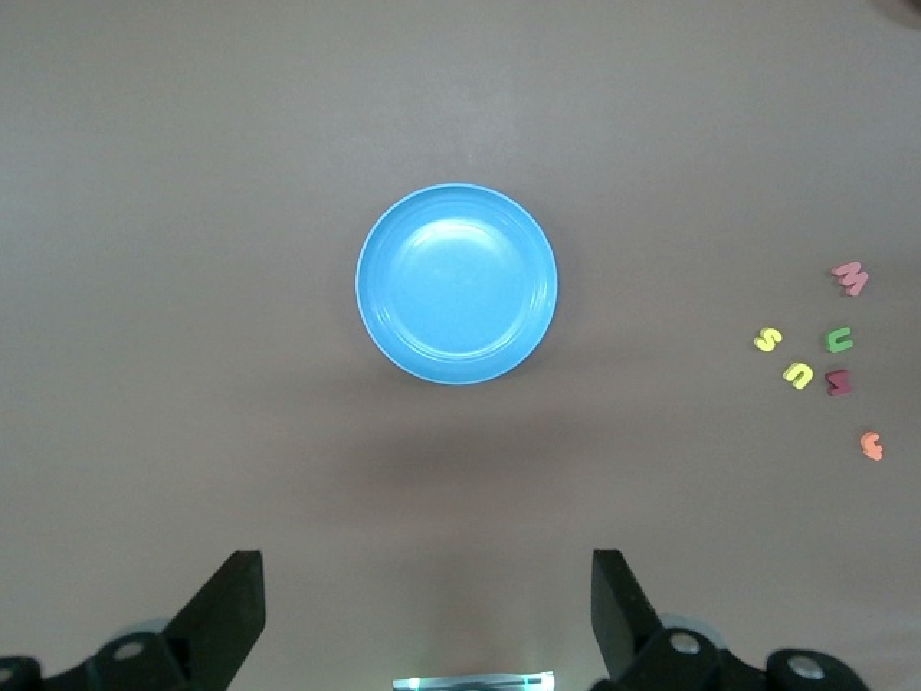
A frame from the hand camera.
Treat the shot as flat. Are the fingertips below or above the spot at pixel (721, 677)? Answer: above
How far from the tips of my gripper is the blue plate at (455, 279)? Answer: roughly 421 millimetres
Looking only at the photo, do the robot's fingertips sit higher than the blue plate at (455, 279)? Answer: no
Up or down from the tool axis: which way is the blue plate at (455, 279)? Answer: up
